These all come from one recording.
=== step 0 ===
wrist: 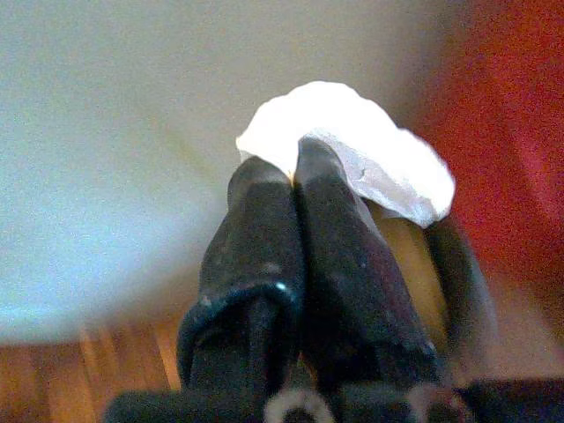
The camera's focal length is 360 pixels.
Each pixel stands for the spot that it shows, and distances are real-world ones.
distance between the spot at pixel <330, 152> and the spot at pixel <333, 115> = 0.7 inches
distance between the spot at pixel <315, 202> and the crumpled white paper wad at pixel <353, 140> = 1.5 inches
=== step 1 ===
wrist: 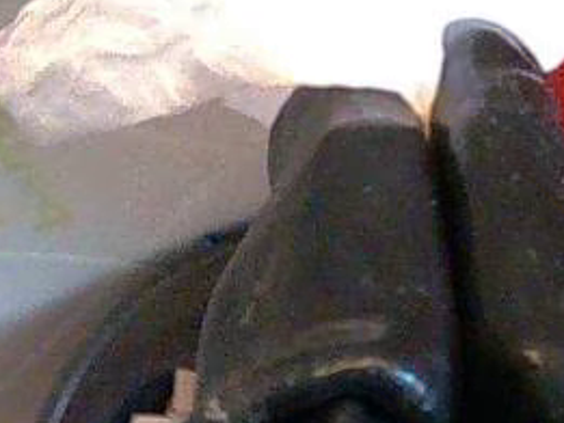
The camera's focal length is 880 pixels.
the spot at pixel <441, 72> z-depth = 3.3 inches
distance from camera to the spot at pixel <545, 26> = 4.0 inches
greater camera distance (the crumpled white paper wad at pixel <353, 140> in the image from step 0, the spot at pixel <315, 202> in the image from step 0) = the crumpled white paper wad at pixel <353, 140> in the image from step 0
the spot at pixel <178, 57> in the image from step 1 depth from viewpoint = 3.5 inches
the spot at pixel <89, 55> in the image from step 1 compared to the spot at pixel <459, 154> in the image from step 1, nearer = the spot at pixel <459, 154> in the image from step 1
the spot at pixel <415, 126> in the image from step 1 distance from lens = 2.9 inches
